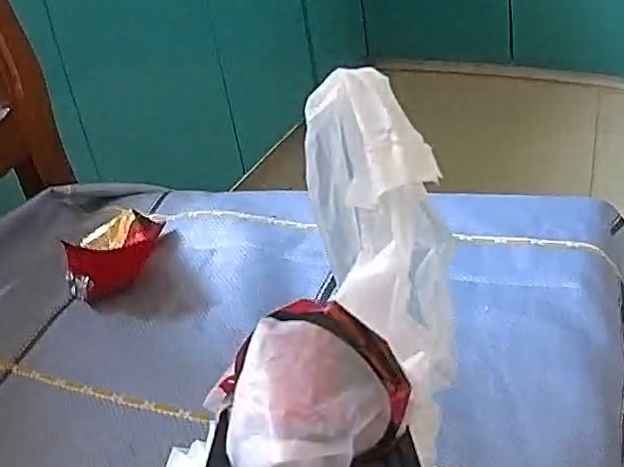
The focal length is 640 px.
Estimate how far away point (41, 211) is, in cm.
44.3
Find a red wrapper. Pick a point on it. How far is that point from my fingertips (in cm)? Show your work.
Where the fingertips would meet: at (322, 456), depth ≈ 12.9 cm
Red wrapper: at (110, 257), depth ≈ 34.6 cm
Forward = object depth − fingertip depth = 34.6 − 12.9 = 21.7 cm
Right of the fingertips ≈ -11.8 cm
Down from the fingertips ≈ -5.0 cm
Total distance = √(forward² + right² + down²) = √(21.7² + (-11.8)² + (-5.0)²) = 25.2 cm
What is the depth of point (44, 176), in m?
0.450
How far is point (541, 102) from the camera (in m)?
1.537
